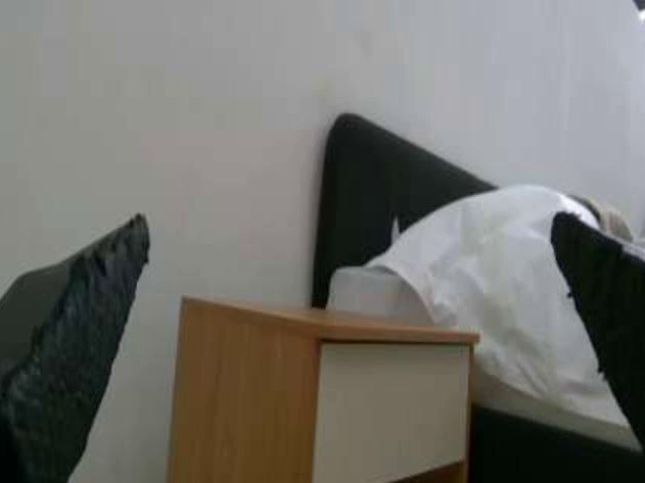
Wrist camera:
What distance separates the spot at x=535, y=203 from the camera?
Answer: 107.8 centimeters
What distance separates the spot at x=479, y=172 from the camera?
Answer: 170.7 centimeters
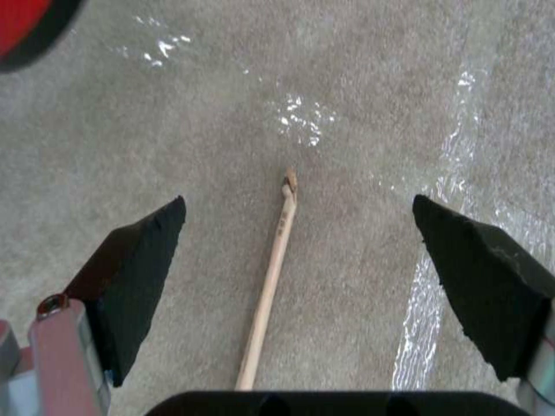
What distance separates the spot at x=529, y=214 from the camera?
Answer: 28.4 centimeters
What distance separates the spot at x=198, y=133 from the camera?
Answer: 29.1 centimeters
